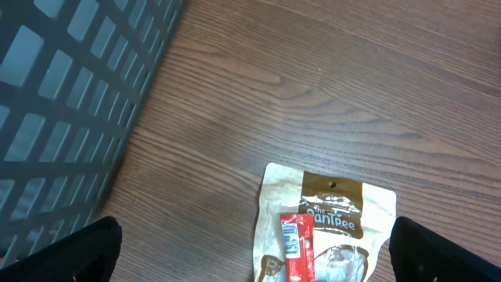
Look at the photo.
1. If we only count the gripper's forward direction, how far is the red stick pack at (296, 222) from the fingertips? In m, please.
0.128 m
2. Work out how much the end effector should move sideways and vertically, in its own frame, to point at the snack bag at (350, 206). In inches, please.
right: 4.3 in, then down: 4.5 in
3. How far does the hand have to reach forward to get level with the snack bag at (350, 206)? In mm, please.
148 mm
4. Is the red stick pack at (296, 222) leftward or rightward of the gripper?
right
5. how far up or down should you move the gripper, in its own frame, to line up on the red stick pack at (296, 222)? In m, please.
down: 0.117 m
